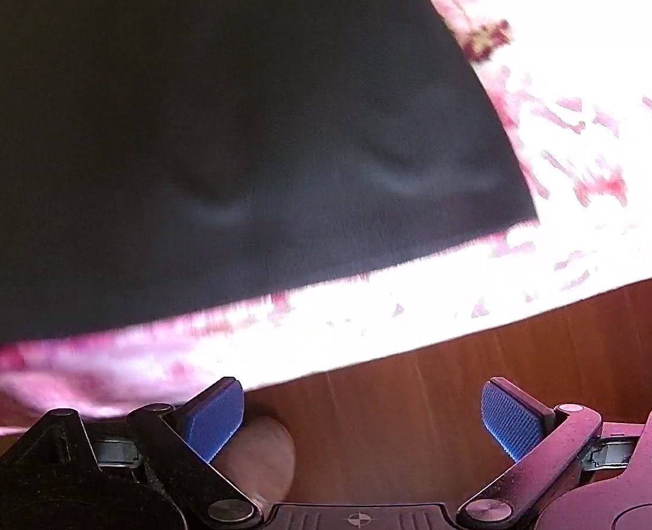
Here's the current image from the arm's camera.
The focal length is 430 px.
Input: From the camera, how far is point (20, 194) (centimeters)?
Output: 17.1 cm
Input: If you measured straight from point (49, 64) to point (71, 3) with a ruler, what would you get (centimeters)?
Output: 5.0 cm
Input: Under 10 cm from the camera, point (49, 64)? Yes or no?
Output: no
